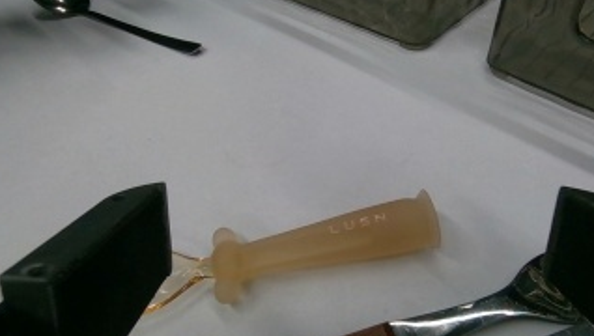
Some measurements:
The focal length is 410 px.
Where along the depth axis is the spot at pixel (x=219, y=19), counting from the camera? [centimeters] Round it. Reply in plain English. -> The z-distance from the camera to the spot at pixel (x=219, y=19) is 28 centimeters.
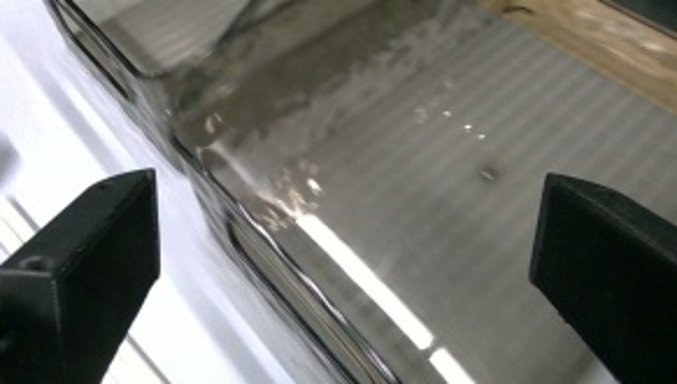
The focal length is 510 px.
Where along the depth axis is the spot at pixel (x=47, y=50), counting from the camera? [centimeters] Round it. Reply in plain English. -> The z-distance from the camera to the spot at pixel (x=47, y=50) is 31 centimeters.
